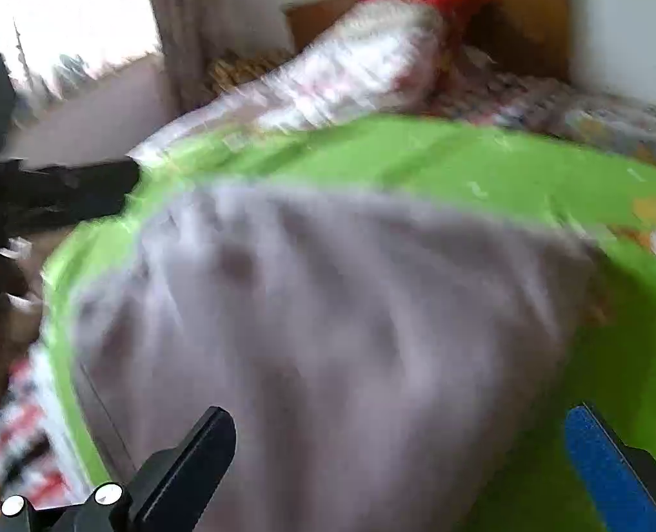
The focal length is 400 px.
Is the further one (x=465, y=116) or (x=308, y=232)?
(x=465, y=116)

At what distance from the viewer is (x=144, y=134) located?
86.69 inches

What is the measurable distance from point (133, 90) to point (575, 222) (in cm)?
251.5

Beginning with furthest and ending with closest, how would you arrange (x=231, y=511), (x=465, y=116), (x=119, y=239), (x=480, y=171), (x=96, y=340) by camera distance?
1. (x=465, y=116)
2. (x=119, y=239)
3. (x=480, y=171)
4. (x=96, y=340)
5. (x=231, y=511)

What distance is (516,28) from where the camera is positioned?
126.8 centimetres

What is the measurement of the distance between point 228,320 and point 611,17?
1.631 meters

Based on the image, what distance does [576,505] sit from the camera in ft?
0.445

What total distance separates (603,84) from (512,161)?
4.181ft

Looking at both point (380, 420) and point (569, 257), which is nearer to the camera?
point (380, 420)

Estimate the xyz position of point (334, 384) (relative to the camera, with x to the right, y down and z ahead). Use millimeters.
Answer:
(2, 54, 177)

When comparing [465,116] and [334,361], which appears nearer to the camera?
[334,361]

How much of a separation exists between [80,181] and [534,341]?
0.232 meters

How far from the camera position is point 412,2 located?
123.4 centimetres

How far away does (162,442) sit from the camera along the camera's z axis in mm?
172

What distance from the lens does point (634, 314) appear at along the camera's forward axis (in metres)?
0.209

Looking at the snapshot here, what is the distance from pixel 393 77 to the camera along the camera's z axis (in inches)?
44.88

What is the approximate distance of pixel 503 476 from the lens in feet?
0.530

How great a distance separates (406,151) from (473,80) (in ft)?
3.702

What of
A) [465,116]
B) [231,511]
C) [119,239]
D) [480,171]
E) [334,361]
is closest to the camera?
[231,511]

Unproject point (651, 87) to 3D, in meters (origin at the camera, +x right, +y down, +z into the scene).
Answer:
(1.159, -0.730, 1.020)

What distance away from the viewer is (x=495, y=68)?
1.435 m

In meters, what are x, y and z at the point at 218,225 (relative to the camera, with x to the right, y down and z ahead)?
(-0.082, -0.030, 0.289)

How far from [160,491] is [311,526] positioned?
8.4cm
